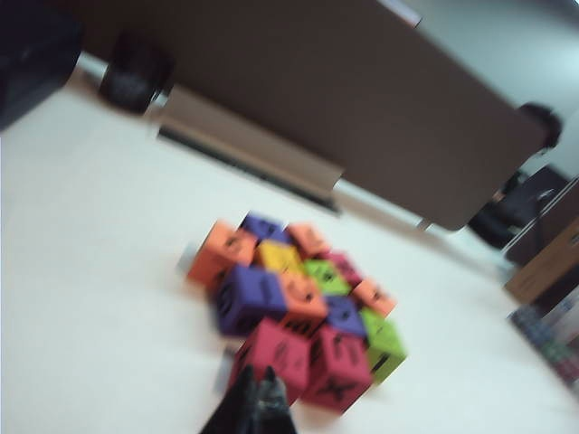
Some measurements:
Depth estimate for the spot at column 49, row 208, please. (in inches) Number only.
15.9
Can you see whether the spot at column 389, row 96 or the spot at column 193, row 311 is farther from the camera?
spot at column 389, row 96
Estimate the real-world distance between the spot at column 389, row 96 and the spot at column 49, row 208. (in inches) Number only.
24.7
Could you estimate how far the spot at column 262, row 132 is from the camera, in inches? Number only.
30.1
